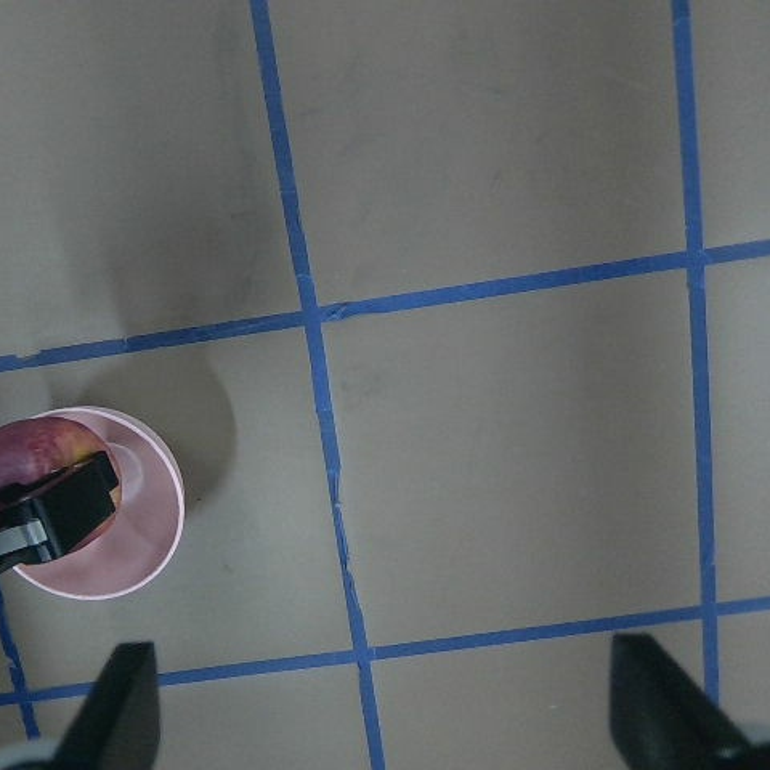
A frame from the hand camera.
What's the remaining forward stroke to the apple (cm)? Leave out the unit.

19.6

Does the apple appear on the left or right relative to the tool tip?

left

